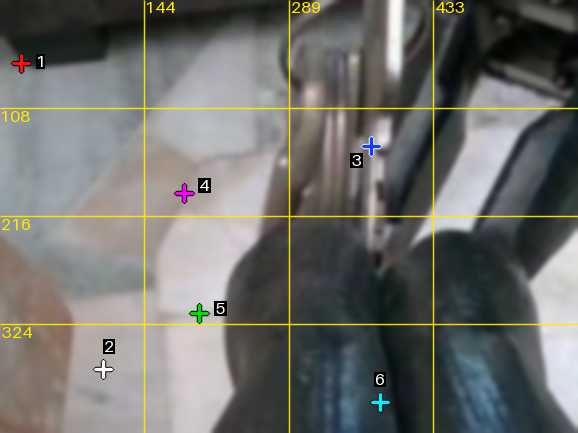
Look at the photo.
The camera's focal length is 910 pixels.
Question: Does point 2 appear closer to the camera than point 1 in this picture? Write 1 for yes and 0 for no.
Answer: 1

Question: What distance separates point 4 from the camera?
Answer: 1.160 m

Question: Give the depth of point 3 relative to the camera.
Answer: 0.116 m

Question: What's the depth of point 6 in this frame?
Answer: 0.067 m

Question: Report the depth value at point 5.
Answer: 1.064 m

